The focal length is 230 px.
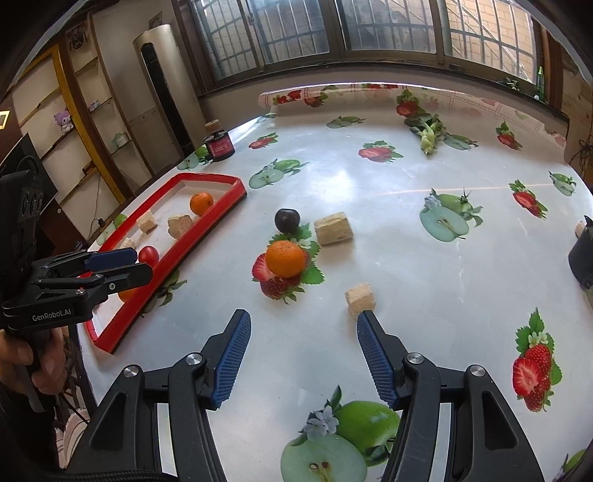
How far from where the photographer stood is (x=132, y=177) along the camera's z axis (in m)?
1.611

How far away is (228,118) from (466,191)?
2079 mm

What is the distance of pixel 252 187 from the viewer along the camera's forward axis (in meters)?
0.338

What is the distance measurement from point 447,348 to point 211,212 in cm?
29.3

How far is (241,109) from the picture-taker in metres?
1.596

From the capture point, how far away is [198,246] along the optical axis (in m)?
0.275

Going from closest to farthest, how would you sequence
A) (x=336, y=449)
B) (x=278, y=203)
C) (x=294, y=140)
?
(x=336, y=449)
(x=278, y=203)
(x=294, y=140)

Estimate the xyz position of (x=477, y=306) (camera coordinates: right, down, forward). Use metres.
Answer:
(0.151, 0.044, 0.151)

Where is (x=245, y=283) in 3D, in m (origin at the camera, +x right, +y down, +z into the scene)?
(-0.057, 0.028, 0.221)

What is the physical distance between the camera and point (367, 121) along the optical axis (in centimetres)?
45.2

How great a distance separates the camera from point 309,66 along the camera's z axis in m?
1.066

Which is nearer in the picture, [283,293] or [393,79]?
[283,293]

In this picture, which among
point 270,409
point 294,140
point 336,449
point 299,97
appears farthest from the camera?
point 299,97

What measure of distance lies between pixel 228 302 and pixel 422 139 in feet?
1.245

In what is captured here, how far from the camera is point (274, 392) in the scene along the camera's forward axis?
14.7 cm

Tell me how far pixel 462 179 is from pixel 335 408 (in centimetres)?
32.7

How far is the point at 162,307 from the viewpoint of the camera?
8.70 inches

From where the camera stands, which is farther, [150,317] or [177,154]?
[177,154]

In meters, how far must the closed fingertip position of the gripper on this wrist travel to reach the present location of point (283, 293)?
0.077

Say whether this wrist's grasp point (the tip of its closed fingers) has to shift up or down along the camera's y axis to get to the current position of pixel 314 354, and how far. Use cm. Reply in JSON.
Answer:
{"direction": "down", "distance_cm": 3.9}

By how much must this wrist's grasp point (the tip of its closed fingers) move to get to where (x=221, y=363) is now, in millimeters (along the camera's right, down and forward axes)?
(-31, 4, -54)

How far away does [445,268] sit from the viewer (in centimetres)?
18.3

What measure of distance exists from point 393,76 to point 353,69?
0.793 feet

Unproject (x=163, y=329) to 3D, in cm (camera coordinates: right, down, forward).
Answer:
(-14.8, 7.8, 20.2)

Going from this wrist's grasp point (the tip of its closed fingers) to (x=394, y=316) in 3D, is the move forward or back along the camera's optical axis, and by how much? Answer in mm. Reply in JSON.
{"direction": "forward", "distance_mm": 39}

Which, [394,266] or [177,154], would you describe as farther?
[177,154]

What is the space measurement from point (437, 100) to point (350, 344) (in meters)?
0.577
